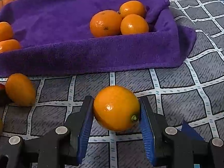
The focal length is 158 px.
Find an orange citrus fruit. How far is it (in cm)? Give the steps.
Location: (116, 108)
Endpoints: (93, 108), (140, 108)
Size in the image = 140 - 93 = 47 px
True size: about 3.2 cm
Distance = focal length * true size / size in the image = 158 * 3.2 / 47 = 10.8 cm
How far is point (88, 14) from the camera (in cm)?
25.3
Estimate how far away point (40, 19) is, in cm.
27.2
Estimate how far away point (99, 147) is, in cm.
11.1
